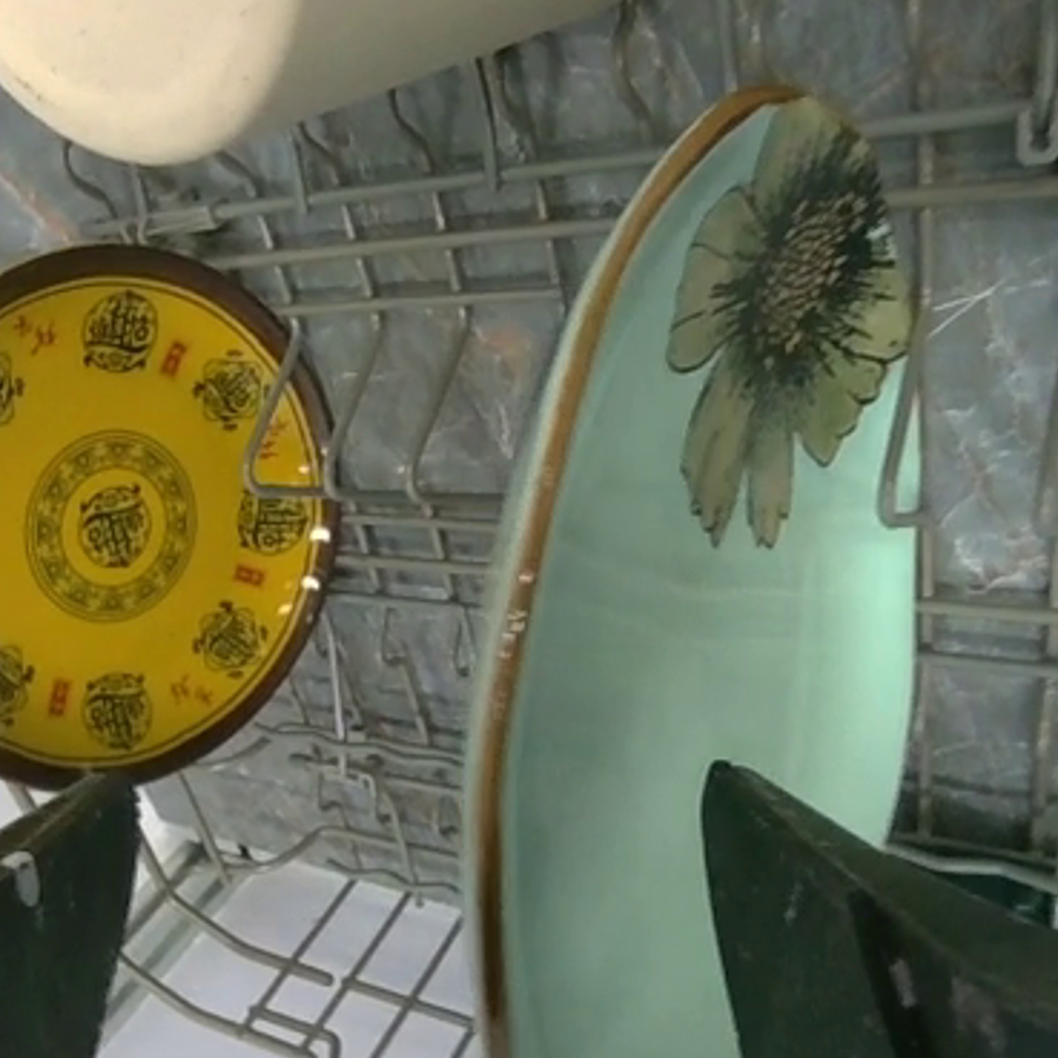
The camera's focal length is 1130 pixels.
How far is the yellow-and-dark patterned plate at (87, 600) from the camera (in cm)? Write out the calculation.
Physical span ≈ 14.7 cm
Edge pixels: (19, 268), (157, 775)
Apparent span = √((157 - 19)² + (775 - 268)²) = 525 px
Distance = focal length · physical span / apparent span = 1130 · 14.7 / 525 = 31.6 cm
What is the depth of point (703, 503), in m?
0.191
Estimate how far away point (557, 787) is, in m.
0.139
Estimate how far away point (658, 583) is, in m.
0.175
